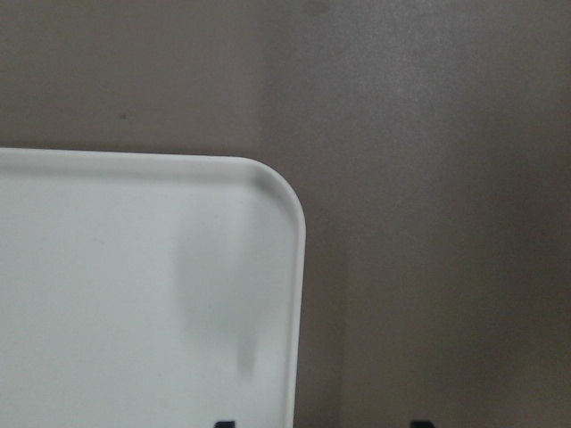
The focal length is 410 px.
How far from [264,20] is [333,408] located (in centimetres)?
19.2

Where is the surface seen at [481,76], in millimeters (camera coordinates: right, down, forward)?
(92, -65, 195)

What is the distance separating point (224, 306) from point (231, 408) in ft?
0.15

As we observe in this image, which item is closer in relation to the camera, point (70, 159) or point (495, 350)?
point (495, 350)

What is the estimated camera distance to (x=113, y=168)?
8.28 inches

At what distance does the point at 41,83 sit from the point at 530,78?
0.816 ft

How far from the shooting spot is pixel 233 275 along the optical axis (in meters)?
0.20

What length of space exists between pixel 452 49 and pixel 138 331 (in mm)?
205

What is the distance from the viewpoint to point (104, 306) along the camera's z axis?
0.674 ft

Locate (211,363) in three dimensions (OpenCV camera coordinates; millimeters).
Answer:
(-36, 72, 196)

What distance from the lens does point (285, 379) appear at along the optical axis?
0.628 ft

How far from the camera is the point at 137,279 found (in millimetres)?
205

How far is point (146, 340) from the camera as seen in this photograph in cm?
20.1

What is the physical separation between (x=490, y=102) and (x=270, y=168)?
0.11 m

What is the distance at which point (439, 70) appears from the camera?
0.20m

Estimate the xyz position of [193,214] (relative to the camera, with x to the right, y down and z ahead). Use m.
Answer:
(-0.046, 0.001, 0.205)

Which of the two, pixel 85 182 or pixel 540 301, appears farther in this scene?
pixel 85 182

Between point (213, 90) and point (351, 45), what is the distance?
0.07 m

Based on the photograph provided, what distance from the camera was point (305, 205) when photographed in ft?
0.66

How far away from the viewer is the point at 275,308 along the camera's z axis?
19.5 centimetres
